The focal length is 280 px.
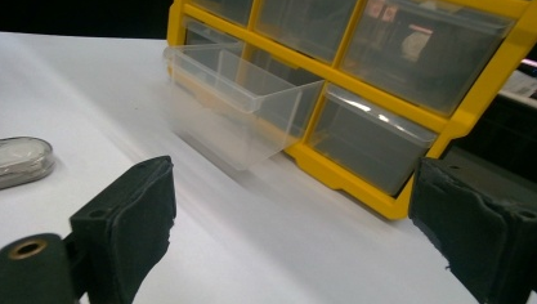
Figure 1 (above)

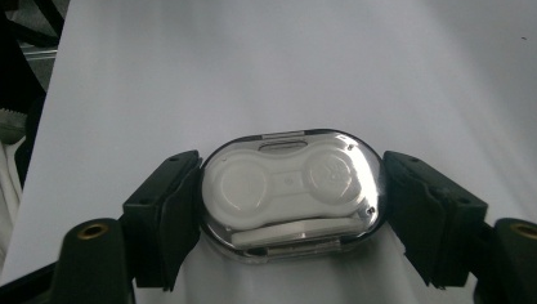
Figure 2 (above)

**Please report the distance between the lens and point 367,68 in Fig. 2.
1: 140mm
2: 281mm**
1

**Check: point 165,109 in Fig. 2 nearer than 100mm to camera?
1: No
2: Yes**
1

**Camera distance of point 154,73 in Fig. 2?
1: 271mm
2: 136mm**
2

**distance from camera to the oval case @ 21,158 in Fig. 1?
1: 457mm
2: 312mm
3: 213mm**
3

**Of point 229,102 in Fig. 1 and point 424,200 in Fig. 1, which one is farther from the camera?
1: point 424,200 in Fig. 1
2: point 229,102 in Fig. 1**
2

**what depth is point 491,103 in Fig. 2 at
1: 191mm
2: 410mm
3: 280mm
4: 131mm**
4

